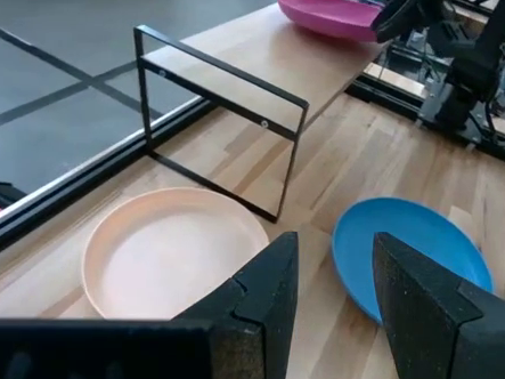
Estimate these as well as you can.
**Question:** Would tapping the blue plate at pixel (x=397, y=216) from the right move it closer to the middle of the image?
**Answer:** yes

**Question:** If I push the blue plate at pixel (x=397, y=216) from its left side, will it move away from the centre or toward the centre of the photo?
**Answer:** away from the centre

